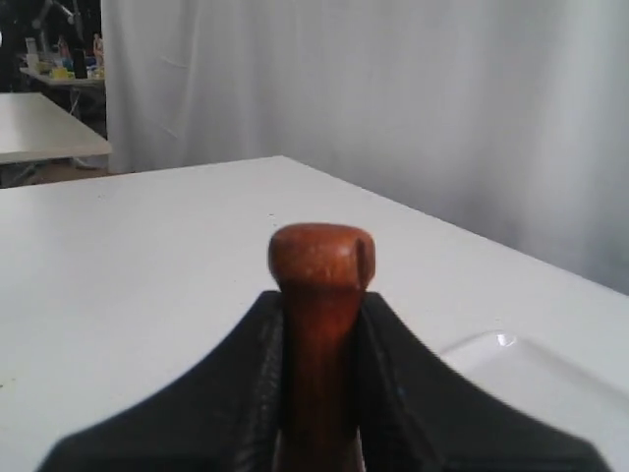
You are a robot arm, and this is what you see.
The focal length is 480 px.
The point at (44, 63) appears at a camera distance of 122.1 inches.
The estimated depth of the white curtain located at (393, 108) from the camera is 33.3 inches.
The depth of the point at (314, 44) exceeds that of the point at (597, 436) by 25.0 inches.
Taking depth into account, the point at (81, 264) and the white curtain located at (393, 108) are 21.8 inches apart.
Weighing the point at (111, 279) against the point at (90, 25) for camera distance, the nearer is the point at (111, 279).
